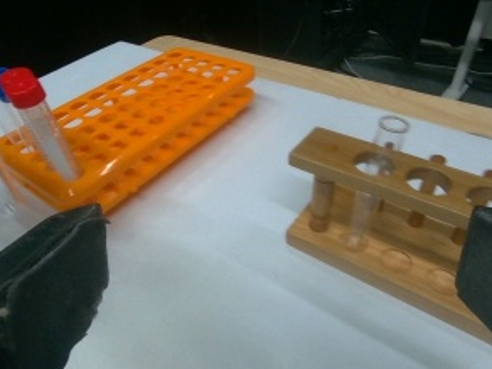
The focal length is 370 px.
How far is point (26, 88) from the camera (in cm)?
22.1
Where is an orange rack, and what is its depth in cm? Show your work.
Position in the image: (139, 120)
Opposite edges: (29, 188), (251, 68)
Size in pixels = sqrt((251 - 29)**2 + (188 - 68)**2) = 252 px
True size ~ 24.1 cm
Depth = focal length * true size / size in pixels = 370 * 24.1 / 252 = 35.4 cm
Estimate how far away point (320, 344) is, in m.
0.22
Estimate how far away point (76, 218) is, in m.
0.08
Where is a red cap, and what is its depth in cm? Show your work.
Position in the image: (19, 83)
Opposite edges: (7, 95), (37, 80)
Size in pixels = sqrt((37 - 7)**2 + (95 - 80)**2) = 34 px
True size ~ 2.0 cm
Depth = focal length * true size / size in pixels = 370 * 2.0 / 34 = 21.8 cm
